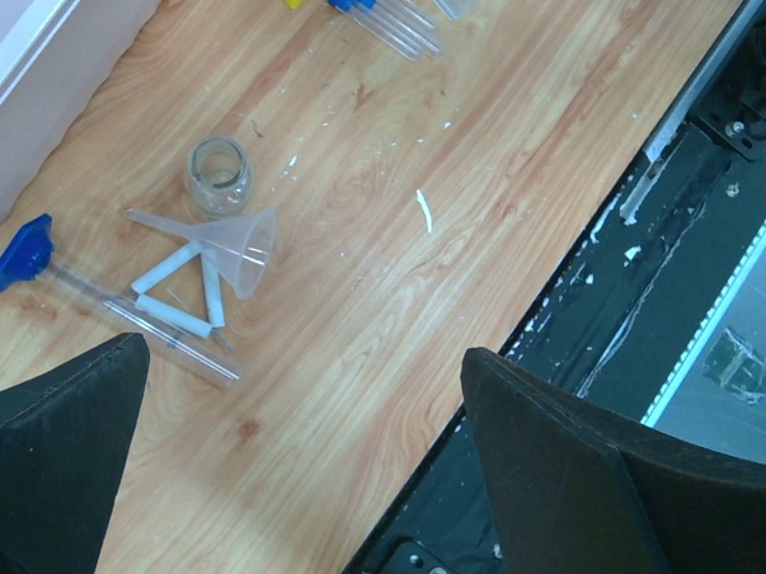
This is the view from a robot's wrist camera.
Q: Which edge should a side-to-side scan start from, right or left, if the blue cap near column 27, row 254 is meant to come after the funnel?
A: right
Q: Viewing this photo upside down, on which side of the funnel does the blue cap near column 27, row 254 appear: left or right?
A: right
